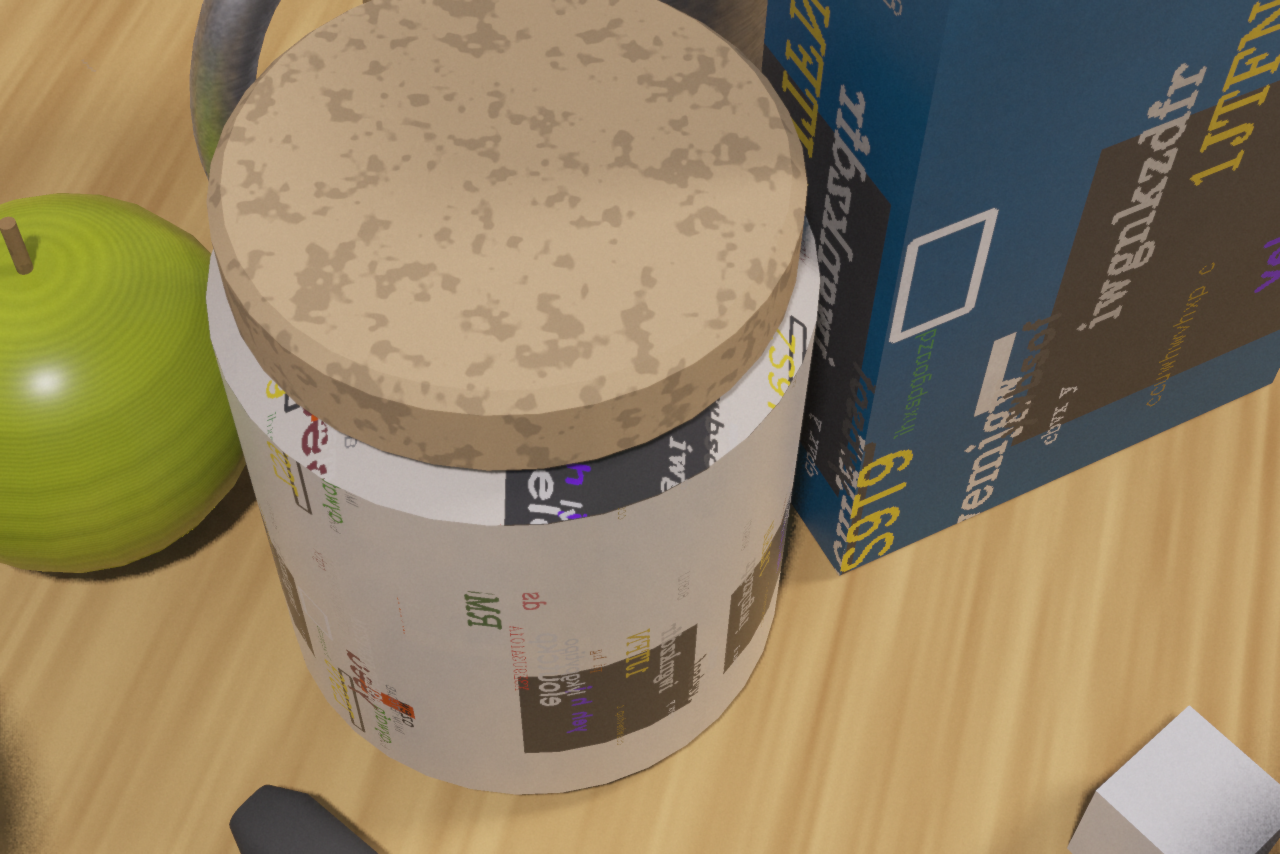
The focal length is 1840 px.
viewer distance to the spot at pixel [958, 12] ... 21 cm
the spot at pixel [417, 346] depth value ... 21 cm
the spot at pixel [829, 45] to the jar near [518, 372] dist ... 7 cm
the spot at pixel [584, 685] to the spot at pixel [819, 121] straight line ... 8 cm
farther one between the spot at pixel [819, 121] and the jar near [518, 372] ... the spot at pixel [819, 121]
